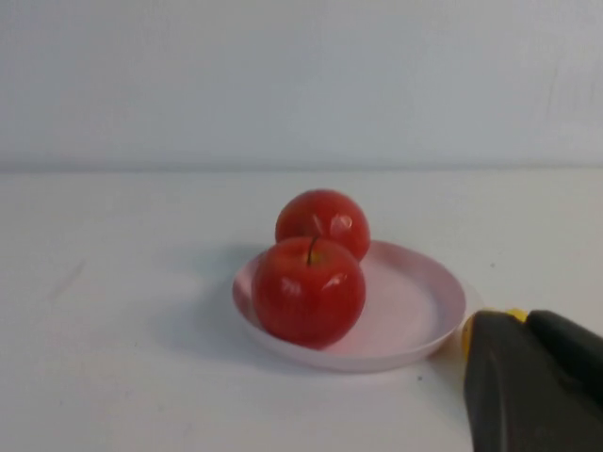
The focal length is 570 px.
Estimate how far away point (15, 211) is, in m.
0.646
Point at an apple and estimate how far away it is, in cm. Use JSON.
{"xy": [308, 291], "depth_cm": 37.0}
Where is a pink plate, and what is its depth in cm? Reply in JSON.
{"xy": [415, 298], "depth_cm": 46.7}
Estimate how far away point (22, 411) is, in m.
0.358
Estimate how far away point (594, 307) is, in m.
0.457
